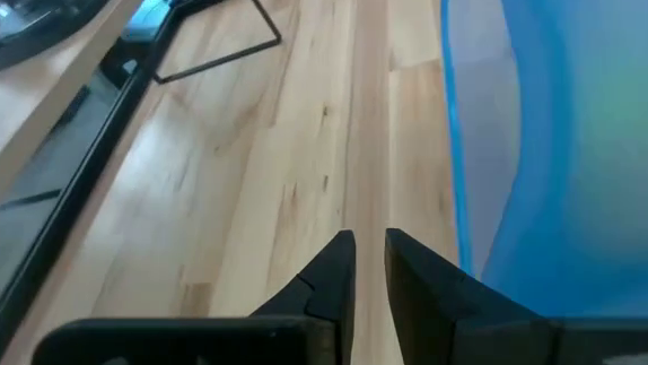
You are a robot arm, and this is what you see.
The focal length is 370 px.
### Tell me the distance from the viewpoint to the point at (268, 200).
From where the picture was taken, the point at (268, 200) is about 291 millimetres away.

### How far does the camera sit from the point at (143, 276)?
The point at (143, 276) has a depth from the camera of 301 millimetres.

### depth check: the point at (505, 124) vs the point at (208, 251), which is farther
As for the point at (505, 124) and the point at (208, 251), the farther away is the point at (208, 251).

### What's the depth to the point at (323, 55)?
Seen from the camera, the point at (323, 55) lies at a depth of 373 millimetres.

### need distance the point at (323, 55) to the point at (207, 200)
Taking depth into account, the point at (323, 55) and the point at (207, 200) are 184 millimetres apart.

